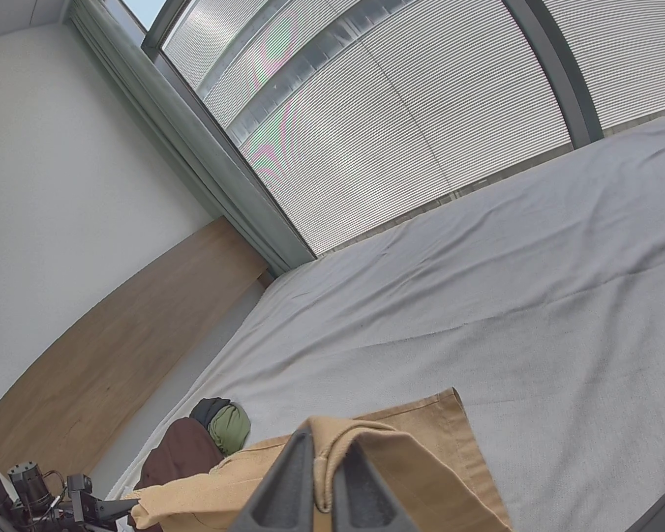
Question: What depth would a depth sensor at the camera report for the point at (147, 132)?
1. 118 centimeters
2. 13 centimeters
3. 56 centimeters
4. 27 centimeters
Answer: 1. 118 centimeters

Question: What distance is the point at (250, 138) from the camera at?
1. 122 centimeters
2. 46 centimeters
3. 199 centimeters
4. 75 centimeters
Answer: 1. 122 centimeters

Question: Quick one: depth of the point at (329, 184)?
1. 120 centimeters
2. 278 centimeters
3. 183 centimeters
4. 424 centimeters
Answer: 1. 120 centimeters

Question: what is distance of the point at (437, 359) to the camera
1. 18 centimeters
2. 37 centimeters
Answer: 2. 37 centimeters

